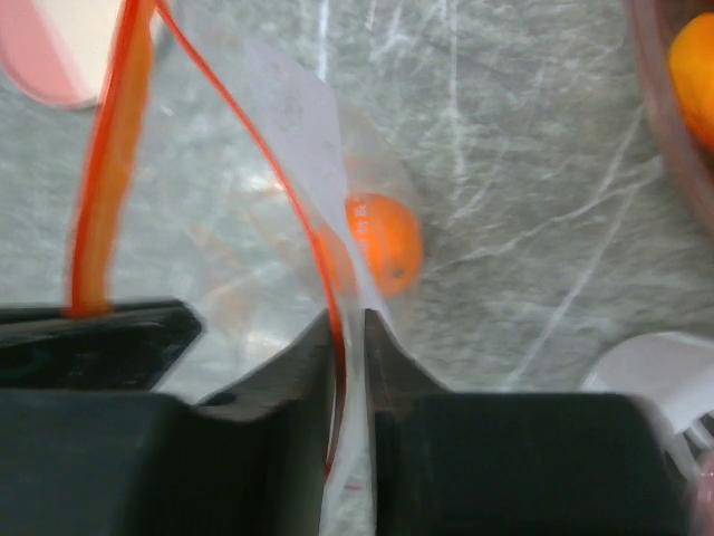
**Question:** Does the surface at x=277, y=49 or the surface at x=618, y=82 sit farther from the camera? Tell me briefly.
**Answer:** The surface at x=277, y=49 is the more distant one.

**Question:** What's the distance to the surface at x=319, y=27 from the camera position? (in centimeters) Tell me briefly.
**Answer:** Approximately 36.5 cm.

**Question:** Please tell me whether the surface at x=128, y=314 or the surface at x=181, y=114 is farther from the camera. Tell me briefly.
**Answer:** Farther: the surface at x=181, y=114

